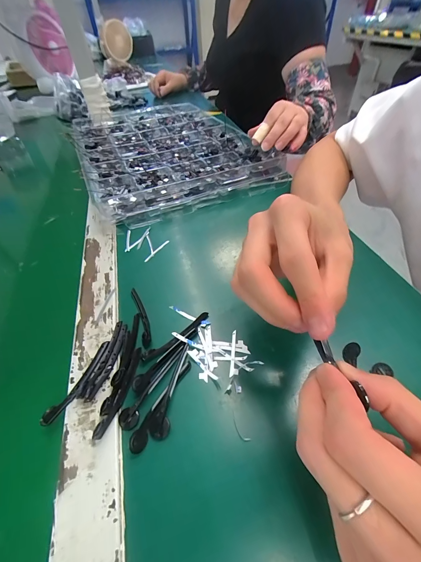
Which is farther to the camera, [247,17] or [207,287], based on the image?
[247,17]

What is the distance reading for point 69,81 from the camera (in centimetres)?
79.8

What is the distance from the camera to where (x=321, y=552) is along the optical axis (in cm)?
15.2

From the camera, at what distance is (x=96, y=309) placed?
0.878ft

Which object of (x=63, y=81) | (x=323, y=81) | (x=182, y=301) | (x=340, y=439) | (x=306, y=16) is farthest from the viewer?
(x=63, y=81)

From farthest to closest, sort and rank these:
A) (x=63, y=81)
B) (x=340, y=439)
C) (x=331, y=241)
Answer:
(x=63, y=81) > (x=331, y=241) > (x=340, y=439)

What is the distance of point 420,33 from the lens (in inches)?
72.90

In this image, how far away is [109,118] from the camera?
2.112 ft

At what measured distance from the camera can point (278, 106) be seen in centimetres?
42.6

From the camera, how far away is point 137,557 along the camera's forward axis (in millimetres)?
145

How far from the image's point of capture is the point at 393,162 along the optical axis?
11.80 inches

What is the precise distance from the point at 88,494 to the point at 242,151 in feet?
1.642

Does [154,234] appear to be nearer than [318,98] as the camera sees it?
Yes

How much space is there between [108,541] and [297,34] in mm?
1030

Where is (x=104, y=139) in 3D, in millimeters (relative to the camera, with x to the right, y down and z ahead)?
(-219, -290, 535)

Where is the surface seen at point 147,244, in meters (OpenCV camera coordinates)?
(-0.081, -0.047, 0.335)

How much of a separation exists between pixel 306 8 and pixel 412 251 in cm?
74.4

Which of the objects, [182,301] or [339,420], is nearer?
[339,420]

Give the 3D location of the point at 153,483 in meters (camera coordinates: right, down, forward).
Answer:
(-0.037, 0.132, 0.170)

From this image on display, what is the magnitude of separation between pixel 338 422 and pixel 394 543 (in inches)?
1.47

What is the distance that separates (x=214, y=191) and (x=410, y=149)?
0.777 feet

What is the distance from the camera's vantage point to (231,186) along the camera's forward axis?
39.7 cm

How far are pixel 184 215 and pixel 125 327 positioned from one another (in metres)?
0.198
